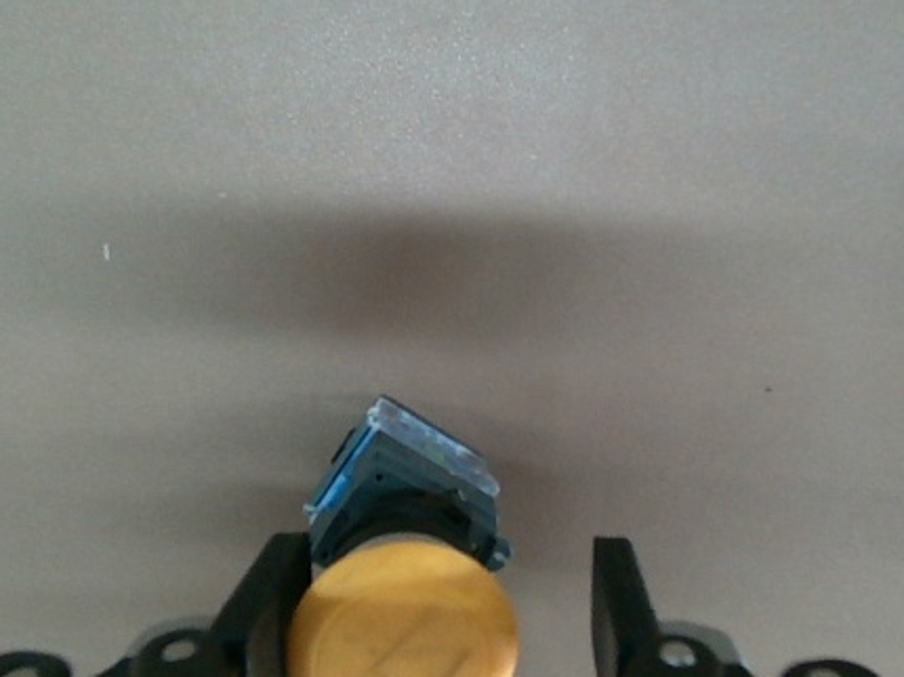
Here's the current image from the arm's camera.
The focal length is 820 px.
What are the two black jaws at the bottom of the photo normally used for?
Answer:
They are used for gripping and holding objects.
Which direction and how far sideways to align the fingertips with the yellow button located at (404, 644) (millimetres)?
Answer:
Probably 6 mm to the left.
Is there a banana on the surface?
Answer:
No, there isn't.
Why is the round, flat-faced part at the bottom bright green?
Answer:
It isn't green; the round part is a yellow-orange colour.
